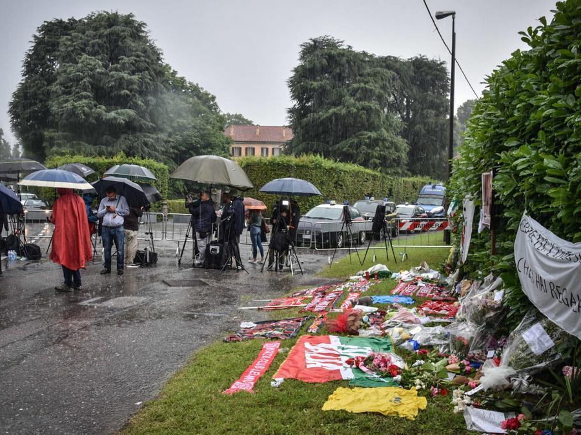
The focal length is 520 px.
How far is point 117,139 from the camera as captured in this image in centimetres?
4282

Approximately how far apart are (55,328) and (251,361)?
309cm

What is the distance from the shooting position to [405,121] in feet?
184

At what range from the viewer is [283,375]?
17.1 feet

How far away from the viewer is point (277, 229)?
13.3 metres

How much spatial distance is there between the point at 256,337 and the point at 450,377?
2.70 metres

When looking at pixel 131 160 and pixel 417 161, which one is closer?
pixel 131 160

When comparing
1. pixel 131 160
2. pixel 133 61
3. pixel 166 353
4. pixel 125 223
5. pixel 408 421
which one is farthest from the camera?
pixel 133 61

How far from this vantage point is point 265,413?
14.3ft

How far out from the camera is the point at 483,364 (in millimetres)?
4925

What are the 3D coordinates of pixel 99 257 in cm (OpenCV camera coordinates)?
(-548, 115, 1483)

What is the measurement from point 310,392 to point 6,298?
6.65 metres

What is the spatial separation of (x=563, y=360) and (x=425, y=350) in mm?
1684

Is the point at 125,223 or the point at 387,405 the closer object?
the point at 387,405

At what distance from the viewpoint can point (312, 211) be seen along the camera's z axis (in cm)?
1975

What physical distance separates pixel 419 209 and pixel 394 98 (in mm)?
32280

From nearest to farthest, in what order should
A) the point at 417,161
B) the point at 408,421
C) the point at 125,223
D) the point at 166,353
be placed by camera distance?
the point at 408,421
the point at 166,353
the point at 125,223
the point at 417,161

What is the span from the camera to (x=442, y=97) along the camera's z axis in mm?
56488

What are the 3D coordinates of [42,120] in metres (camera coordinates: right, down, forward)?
(-22.42, -8.81, 46.81)

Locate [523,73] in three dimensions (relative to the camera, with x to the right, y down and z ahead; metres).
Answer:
(2.69, -1.66, 5.95)

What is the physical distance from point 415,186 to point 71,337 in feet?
150

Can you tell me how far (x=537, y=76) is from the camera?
533 cm

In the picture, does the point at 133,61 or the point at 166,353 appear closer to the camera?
the point at 166,353
